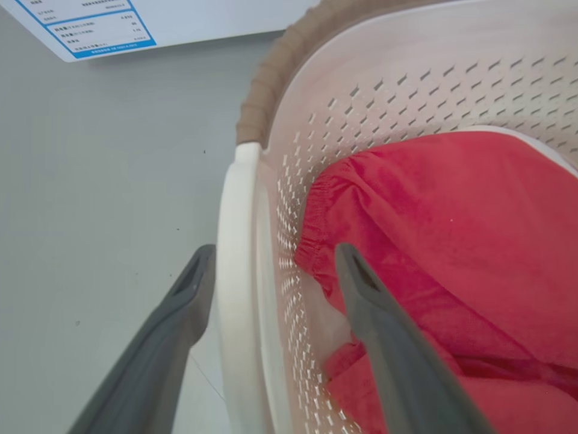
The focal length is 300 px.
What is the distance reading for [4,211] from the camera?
0.243 meters

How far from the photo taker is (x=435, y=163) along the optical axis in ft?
0.615

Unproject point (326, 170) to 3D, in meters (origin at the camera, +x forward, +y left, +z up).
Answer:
(0.194, -0.024, 0.031)

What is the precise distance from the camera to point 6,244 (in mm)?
241

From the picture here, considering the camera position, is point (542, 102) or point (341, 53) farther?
point (542, 102)

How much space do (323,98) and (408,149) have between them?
7.9 cm

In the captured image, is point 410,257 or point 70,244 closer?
point 410,257

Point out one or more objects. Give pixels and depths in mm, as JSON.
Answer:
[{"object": "blue-bordered label", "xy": [84, 26], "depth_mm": 193}]

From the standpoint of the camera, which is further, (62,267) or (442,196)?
(62,267)

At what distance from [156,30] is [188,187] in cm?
11.9

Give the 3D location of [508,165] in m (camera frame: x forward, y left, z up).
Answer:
(0.184, -0.137, 0.032)

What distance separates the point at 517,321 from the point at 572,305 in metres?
0.034

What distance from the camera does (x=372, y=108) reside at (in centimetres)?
16.8

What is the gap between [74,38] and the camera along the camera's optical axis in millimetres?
202

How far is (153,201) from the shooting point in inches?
9.36

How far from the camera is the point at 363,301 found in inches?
3.09

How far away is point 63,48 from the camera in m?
0.208

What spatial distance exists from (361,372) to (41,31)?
30.5 centimetres
